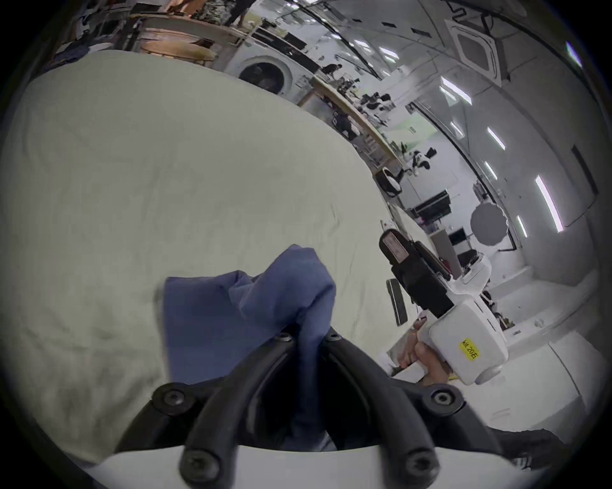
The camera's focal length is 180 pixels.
Relative to the camera, the spot at (331, 253) sits at a depth of 17 inches.
Between the spot at (318, 196) and the spot at (331, 253), the distance is 7 inches.
Between the spot at (147, 250) and the spot at (437, 243), the object deeper in the scene is the spot at (437, 243).
In this image, the depth of the spot at (385, 145) is roughly 71 inches.
The spot at (147, 250) and the spot at (437, 243) sit about 151 inches from each other.
Of the spot at (318, 196) and the spot at (258, 226), the one in front from the camera's view is the spot at (258, 226).
The z-distance from the camera to the spot at (360, 109) is 135 inches.
